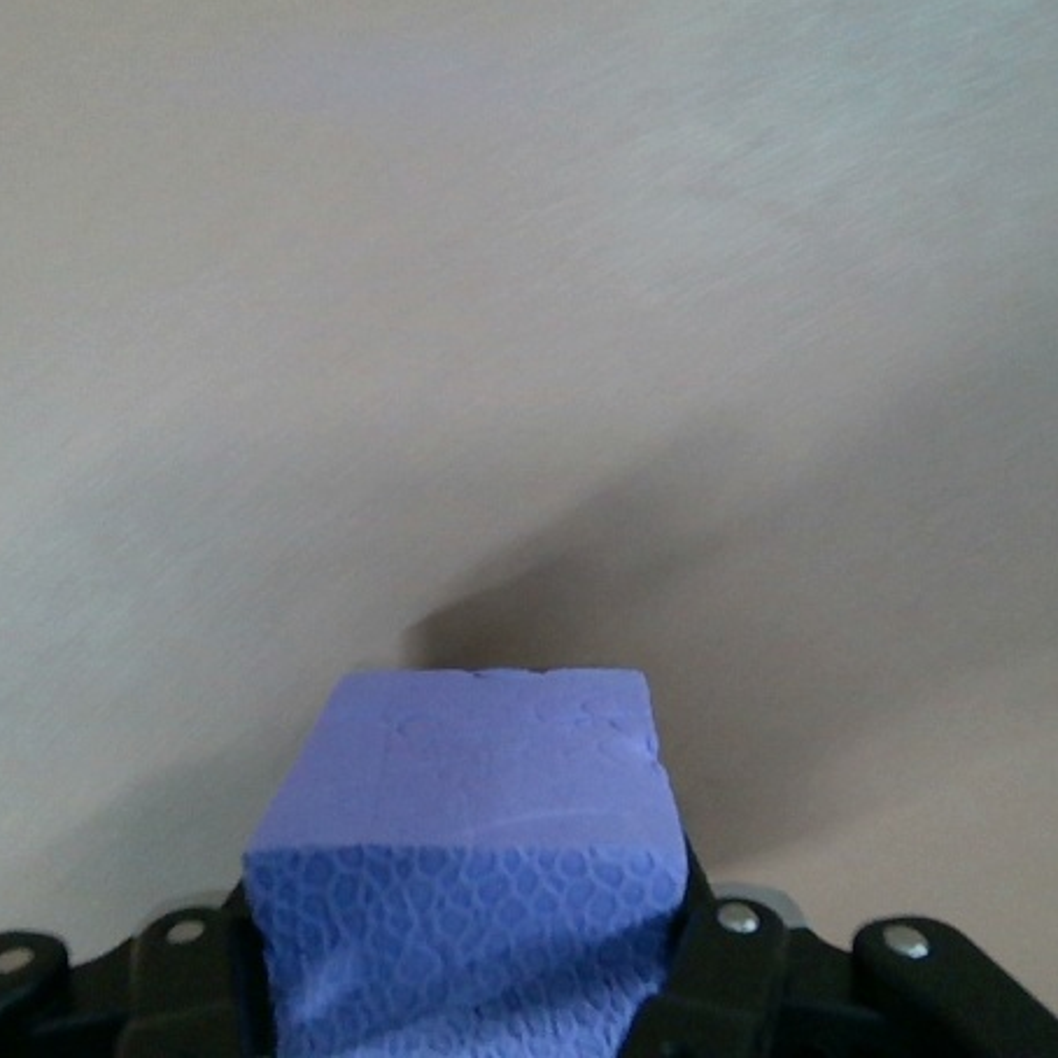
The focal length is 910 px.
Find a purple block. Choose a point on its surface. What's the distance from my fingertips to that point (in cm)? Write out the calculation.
Where the fingertips would meet: at (484, 830), depth ≈ 16.4 cm
Purple block: at (469, 865), depth ≈ 11.6 cm
Forward = object depth - fingertip depth = 11.6 - 16.4 = -4.8 cm
Right of the fingertips ≈ 0.1 cm
Down from the fingertips ≈ -1.3 cm
Straight-line distance = √(forward² + right² + down²) = √((-4.8)² + 0.1² + (-1.3)²) = 5.0 cm
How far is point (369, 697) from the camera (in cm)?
15.9
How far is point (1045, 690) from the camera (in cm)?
18.5
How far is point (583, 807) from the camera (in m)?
0.125
